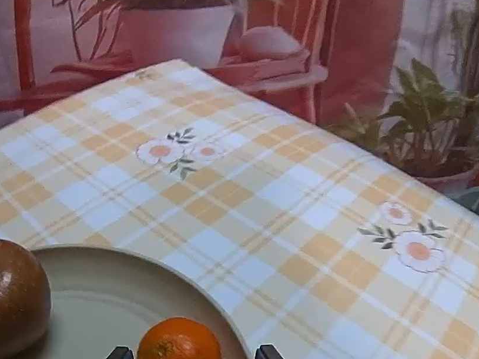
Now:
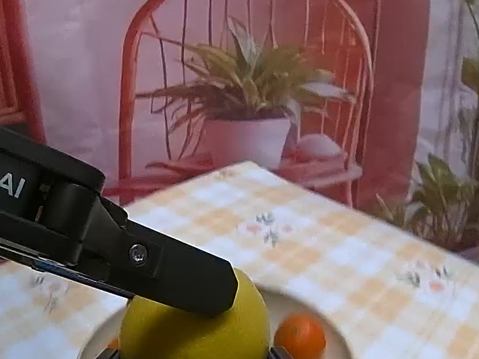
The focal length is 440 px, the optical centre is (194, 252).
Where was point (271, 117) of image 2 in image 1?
[208, 5]
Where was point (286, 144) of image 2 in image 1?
[228, 38]
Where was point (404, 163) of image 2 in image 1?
[381, 68]
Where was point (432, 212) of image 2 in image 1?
[413, 128]
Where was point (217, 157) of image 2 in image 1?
[139, 56]
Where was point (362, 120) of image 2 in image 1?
[329, 12]
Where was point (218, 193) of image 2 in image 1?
[126, 102]
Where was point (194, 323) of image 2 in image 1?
moved
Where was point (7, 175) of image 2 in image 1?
moved
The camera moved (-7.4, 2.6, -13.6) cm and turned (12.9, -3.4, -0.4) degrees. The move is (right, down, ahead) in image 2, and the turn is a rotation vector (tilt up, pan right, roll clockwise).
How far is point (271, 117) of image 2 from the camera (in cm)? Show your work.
In image 1: (208, 5)
Lens distortion: too large to triangulate
Depth by eye ≈ 67.3 cm
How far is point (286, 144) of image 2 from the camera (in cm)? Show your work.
In image 1: (228, 38)
Lens distortion: too large to triangulate
Depth by eye ≈ 69.9 cm
